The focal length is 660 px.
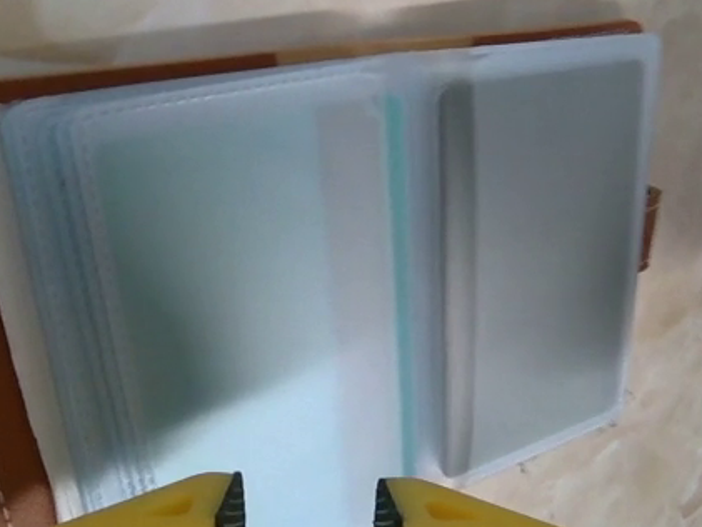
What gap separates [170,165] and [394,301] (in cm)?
5.0

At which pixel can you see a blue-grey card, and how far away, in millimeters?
[217, 279], 98 millimeters

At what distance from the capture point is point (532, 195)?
0.135 m

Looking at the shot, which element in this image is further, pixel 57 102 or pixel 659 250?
pixel 659 250

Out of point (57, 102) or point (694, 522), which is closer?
point (57, 102)

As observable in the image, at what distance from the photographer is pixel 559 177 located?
138mm

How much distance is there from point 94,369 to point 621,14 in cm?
14.8

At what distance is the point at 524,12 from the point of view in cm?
14.5

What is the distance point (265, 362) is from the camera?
107mm

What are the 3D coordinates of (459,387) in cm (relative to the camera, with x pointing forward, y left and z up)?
(13.7, -2.2, -2.6)

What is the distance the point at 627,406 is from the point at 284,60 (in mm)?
165

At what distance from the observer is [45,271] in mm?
87

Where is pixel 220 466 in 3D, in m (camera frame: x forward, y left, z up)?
(0.107, 0.022, -0.034)

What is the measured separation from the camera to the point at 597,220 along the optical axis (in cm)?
14.9

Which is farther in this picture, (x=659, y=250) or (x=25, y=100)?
(x=659, y=250)

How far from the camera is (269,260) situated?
10.3cm

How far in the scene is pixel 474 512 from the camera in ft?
0.256
